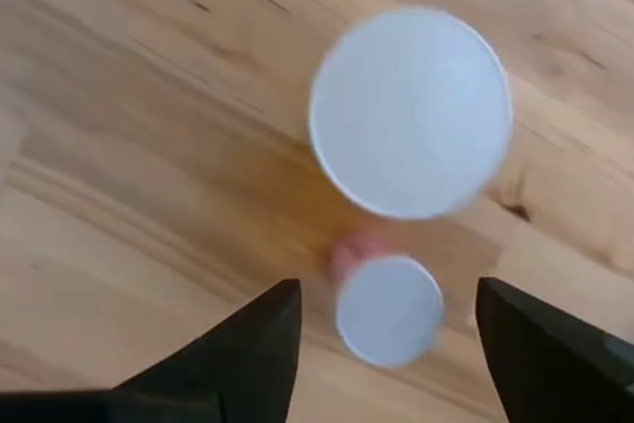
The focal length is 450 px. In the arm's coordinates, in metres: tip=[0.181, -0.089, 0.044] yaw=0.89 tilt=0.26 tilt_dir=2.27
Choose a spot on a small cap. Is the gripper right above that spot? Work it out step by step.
Small cap: pixel (388, 310)
Where the gripper would land: (395, 293)
Gap right in the picture: about -0.002 m
Gap up in the picture: about -0.004 m
Picture right, in the arm's axes = (cos(yaw), sin(yaw)) = (cos(0.89), sin(0.89)) = (0.629, 0.777)
Picture up, in the arm's axes = (-sin(yaw), cos(yaw)) = (-0.777, 0.629)
Move = gap right * picture right + gap up * picture up = -0.002 * (0.629, 0.777) + (-0.004) * (-0.777, 0.629) = (0.002, -0.004) m
Target = tip + move = (0.181, -0.089) + (0.002, -0.004) = (0.183, -0.093) m
Length of the move = sqrt(0.002^2 + (-0.004)^2) = 0.004 m
Lined up (within 0.02 m)? 0.004 < 0.02, so yes
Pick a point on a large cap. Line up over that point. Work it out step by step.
Large cap: pixel (410, 112)
Where the gripper would land: (395, 293)
Gap right in the picture: about 0.000 m
Gap up in the picture: about 0.043 m
Picture right, in the arm's axes = (cos(yaw), sin(yaw)) = (cos(0.89), sin(0.89)) = (0.629, 0.777)
Picture up, in the arm's axes = (-sin(yaw), cos(yaw)) = (-0.777, 0.629)
Move = gap right * picture right + gap up * picture up = 0.000 * (0.629, 0.777) + 0.043 * (-0.777, 0.629) = (-0.033, 0.027) m
Target = tip + move = (0.181, -0.089) + (-0.033, 0.027) = (0.148, -0.062) m
Length of the move = sqrt((-0.033)^2 + 0.027^2) = 0.043 m
Lined up already (within 0.02 m)? 0.043 >= 0.02, so no
